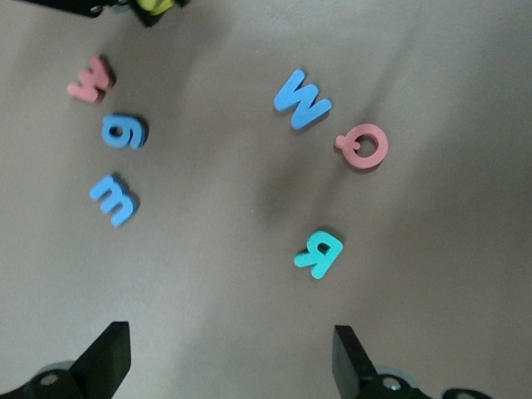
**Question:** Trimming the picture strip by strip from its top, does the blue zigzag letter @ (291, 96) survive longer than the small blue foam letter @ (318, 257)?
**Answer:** no

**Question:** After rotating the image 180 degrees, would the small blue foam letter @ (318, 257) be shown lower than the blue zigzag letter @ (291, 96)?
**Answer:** no

